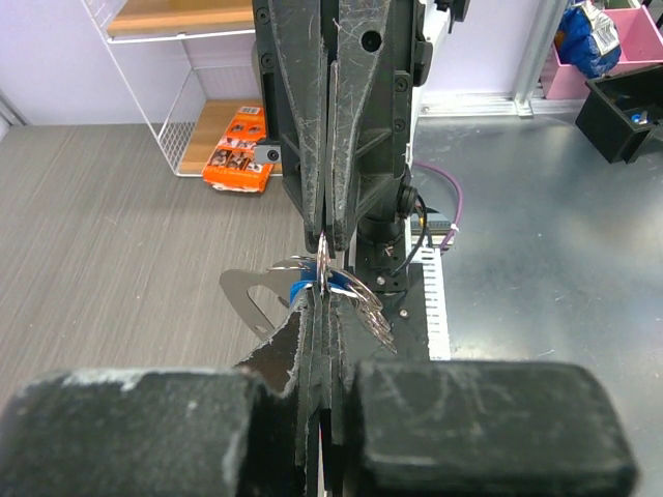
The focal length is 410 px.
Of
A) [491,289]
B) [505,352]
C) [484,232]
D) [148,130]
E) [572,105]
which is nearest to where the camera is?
[505,352]

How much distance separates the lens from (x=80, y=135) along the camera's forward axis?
0.79 metres

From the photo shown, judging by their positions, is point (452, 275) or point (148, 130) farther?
point (148, 130)

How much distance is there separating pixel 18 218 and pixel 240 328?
462mm

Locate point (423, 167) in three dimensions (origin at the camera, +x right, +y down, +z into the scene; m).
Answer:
(0.146, -0.135, 0.657)

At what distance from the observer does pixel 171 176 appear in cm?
70.2

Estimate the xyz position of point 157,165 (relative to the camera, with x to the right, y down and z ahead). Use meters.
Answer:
(-0.310, -0.152, 0.720)

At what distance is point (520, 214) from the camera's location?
591 mm

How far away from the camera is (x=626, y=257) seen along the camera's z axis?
0.54 m

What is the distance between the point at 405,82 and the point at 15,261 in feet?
2.30

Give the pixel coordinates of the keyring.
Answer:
(356, 291)

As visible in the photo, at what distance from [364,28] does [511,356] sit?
0.44 m

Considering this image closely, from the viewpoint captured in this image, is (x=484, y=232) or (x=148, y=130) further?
(x=148, y=130)

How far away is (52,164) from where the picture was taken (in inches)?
29.51

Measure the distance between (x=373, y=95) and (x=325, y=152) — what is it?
0.172ft

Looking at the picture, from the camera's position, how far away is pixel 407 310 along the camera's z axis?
1.722ft

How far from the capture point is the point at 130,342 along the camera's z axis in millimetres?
538

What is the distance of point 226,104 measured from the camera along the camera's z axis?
77.6 cm
